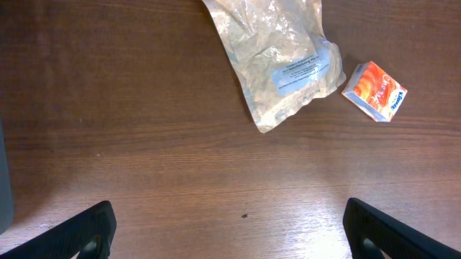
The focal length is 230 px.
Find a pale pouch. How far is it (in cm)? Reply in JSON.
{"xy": [285, 60], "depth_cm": 28.5}
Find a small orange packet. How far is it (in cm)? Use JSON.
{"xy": [373, 91], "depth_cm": 30.9}
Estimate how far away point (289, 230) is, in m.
0.34
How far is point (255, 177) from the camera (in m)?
0.32
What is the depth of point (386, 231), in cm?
7.0
